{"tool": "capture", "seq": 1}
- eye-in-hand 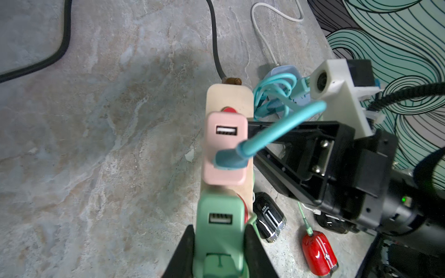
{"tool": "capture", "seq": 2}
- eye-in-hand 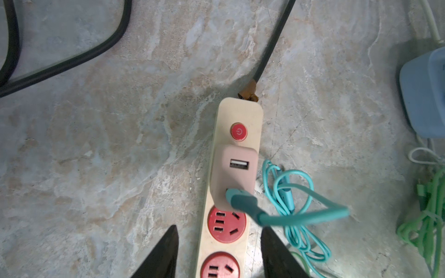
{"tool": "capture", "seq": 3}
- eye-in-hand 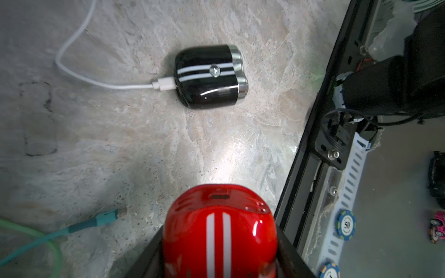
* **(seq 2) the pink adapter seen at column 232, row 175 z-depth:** 13.7 centimeters
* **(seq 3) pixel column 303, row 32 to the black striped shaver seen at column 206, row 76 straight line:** 18.8 centimeters
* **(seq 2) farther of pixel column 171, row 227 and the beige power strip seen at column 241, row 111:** The beige power strip seen at column 241, row 111
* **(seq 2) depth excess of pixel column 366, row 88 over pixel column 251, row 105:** 4.5 centimeters
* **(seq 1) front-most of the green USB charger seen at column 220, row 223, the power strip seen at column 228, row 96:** The green USB charger
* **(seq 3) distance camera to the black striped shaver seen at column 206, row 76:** 14.2 centimeters
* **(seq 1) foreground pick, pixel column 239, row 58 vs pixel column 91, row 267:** Pixel column 91, row 267
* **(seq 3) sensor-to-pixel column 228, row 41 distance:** 18.6 centimeters
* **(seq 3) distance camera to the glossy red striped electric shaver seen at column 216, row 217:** 6.5 centimeters
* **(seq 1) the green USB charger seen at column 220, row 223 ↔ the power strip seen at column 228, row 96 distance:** 9.0 centimeters
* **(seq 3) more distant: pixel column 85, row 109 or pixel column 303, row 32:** Pixel column 303, row 32
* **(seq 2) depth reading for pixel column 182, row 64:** 17.9 centimeters
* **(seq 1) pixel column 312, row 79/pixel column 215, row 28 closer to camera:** Pixel column 312, row 79
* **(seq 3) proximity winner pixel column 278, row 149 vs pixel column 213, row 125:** Pixel column 213, row 125
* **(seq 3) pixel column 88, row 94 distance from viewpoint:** 13.5 centimeters
